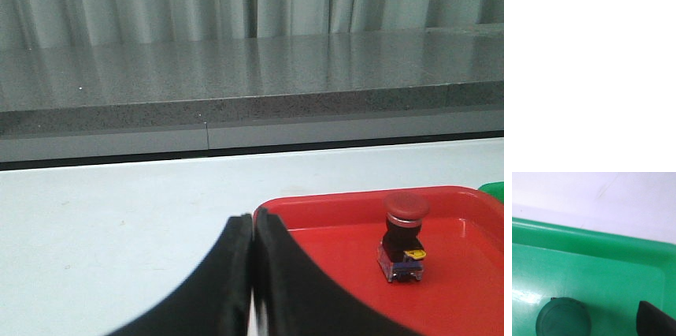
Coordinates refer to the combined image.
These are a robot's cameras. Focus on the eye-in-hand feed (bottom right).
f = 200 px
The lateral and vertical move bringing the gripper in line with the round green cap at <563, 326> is 0.01 metres to the left and 0.02 metres down.
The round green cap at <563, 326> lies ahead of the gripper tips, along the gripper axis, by 0.02 metres.
